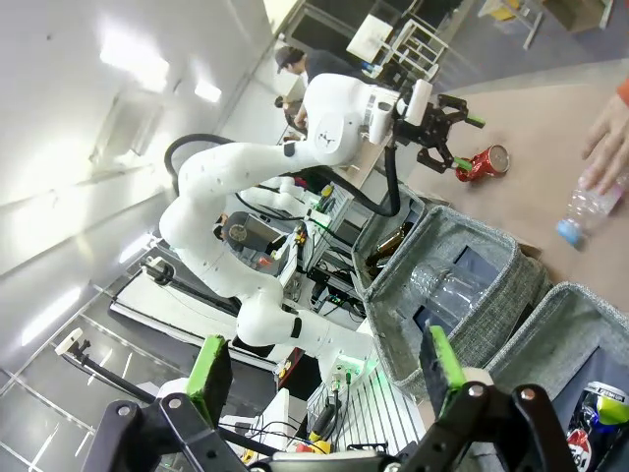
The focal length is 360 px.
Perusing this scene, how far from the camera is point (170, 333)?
12.180 feet

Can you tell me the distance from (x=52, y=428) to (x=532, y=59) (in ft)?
16.917

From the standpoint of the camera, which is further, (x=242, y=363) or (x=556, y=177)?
(x=242, y=363)

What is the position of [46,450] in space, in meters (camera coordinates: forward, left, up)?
(2.067, 2.355, -1.808)

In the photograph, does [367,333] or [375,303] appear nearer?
[375,303]

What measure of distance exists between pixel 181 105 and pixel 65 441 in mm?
3664

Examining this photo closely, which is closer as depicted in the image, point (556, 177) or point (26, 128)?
point (556, 177)

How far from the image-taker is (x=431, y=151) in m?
0.957

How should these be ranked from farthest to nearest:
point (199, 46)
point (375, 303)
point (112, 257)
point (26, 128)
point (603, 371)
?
point (112, 257) > point (199, 46) > point (26, 128) > point (375, 303) > point (603, 371)

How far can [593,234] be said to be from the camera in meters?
0.340

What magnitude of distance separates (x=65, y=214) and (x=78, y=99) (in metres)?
1.041

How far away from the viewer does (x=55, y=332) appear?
300.9 cm

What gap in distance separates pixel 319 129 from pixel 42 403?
352.4cm

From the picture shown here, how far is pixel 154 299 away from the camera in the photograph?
3.919 meters

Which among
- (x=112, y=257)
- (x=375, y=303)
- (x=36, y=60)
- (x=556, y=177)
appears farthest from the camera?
(x=112, y=257)

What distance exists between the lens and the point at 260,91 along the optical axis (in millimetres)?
5022

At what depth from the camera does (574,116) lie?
1.458 feet

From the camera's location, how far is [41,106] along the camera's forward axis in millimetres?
1691

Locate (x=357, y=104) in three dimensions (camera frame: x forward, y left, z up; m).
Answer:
(0.616, -0.076, 0.255)

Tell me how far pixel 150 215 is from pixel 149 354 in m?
1.846

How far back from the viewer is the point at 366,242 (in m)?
0.952

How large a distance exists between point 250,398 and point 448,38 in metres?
5.632

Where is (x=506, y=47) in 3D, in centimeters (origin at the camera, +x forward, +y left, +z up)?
(268.9, -182.5, 187.8)
